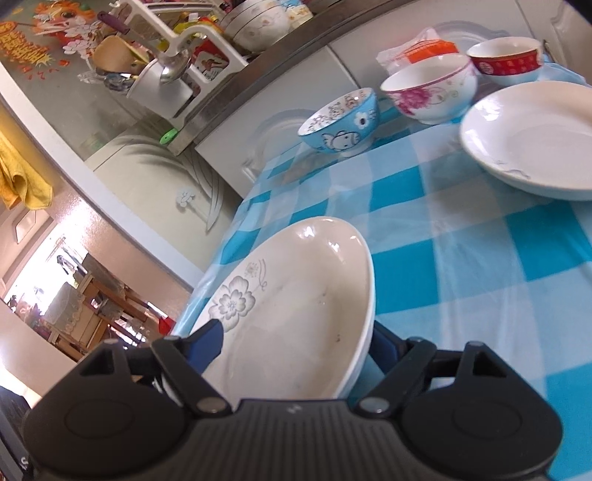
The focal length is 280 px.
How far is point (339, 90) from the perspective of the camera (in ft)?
1.49

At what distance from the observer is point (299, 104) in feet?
1.62

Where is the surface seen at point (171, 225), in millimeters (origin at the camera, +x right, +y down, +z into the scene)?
(-299, -82, 628)

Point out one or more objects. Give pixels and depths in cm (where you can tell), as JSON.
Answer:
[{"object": "white utensil rack", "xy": [232, 64], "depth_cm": 43.9}, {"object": "red bowl", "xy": [505, 61]}, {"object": "orange-and-white bag", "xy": [425, 48], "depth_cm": 29.0}, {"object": "blue bowl", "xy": [342, 124], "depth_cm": 29.0}, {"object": "plain white plate", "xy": [536, 144]}]

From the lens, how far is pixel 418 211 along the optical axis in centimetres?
20.6

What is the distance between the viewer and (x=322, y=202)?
0.31 metres

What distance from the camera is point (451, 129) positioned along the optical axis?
0.788ft

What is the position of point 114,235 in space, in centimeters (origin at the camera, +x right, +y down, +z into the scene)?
(-38.4, -4.9, 50.2)

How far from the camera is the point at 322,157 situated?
1.358 feet

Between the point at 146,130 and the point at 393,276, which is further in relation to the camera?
the point at 146,130

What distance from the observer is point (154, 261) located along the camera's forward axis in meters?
0.54

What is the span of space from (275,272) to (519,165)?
211mm

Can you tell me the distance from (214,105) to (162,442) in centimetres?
60.3

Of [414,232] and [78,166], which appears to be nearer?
[414,232]

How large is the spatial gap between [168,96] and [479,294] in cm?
62.5

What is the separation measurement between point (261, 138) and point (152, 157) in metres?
0.29

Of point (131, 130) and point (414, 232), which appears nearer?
point (414, 232)

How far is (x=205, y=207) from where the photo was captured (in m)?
0.71
